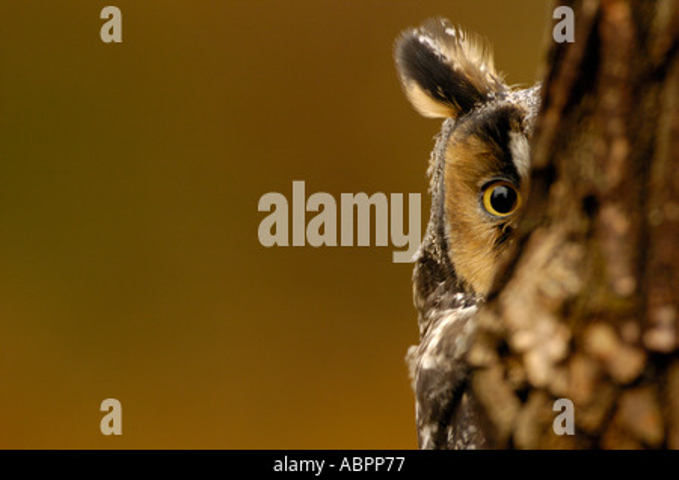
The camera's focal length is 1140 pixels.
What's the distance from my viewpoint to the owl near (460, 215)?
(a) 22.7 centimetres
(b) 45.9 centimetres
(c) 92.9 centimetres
b
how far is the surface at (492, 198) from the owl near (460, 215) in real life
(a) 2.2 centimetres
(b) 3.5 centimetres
a
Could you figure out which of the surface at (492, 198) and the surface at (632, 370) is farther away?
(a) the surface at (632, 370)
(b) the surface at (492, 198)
b
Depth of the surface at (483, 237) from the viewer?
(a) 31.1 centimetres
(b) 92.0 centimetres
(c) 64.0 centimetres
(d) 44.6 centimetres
d
